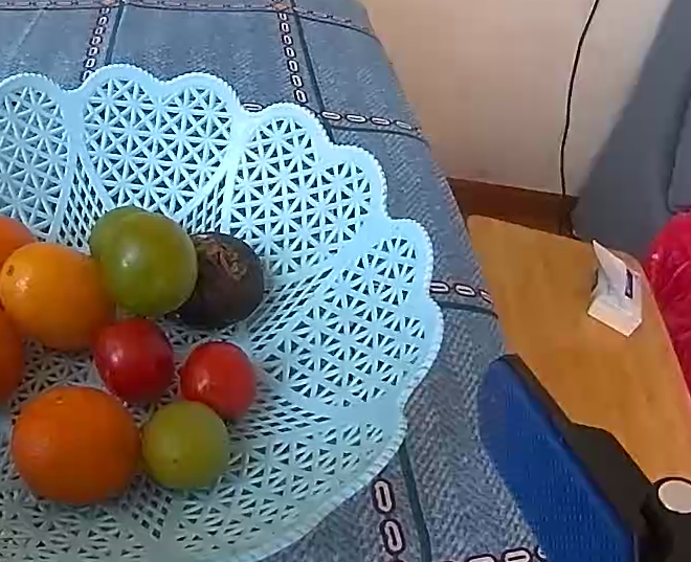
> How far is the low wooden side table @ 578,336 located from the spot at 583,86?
Just about 70.2 centimetres.
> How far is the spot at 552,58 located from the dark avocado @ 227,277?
Just about 130.7 centimetres.
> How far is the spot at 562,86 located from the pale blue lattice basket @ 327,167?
Just about 130.9 centimetres.
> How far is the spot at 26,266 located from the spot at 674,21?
Just about 146.3 centimetres.
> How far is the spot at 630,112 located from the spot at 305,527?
Just about 151.6 centimetres.
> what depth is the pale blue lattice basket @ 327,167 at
The pale blue lattice basket @ 327,167 sits about 25.5 centimetres away.
